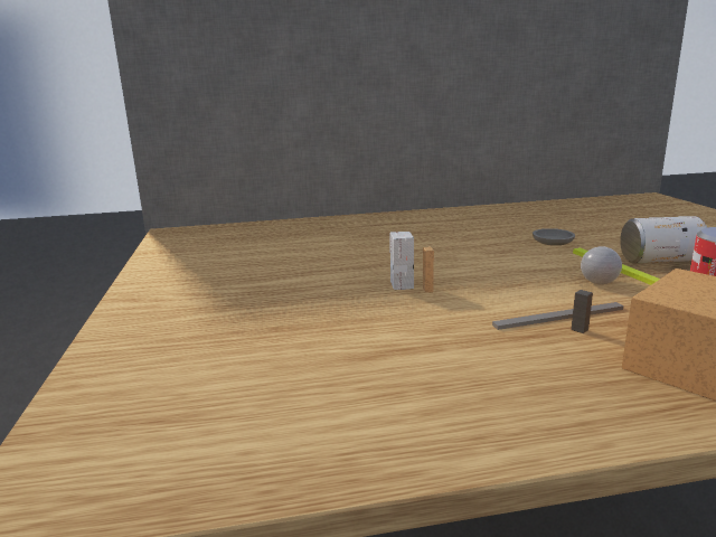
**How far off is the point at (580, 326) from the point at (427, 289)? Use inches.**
Approx. 8.8 inches

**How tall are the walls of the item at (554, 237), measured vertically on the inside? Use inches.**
Approx. 0.5 inches

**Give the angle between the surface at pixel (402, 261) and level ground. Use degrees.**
Approx. 90°

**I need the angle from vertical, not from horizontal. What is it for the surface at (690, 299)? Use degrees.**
Approx. 90°

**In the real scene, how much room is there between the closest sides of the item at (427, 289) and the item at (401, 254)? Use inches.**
Approx. 0.5 inches

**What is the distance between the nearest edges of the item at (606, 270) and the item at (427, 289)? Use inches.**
Approx. 8.9 inches

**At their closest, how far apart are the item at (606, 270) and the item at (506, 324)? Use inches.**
Approx. 2.4 inches

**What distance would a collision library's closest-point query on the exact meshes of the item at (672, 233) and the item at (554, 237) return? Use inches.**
Approx. 3.5 inches

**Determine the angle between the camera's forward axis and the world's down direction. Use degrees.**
Approx. 71°

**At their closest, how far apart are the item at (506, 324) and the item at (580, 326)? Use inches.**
Approx. 1.0 inches

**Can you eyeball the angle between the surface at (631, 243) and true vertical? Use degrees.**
Approx. 0°

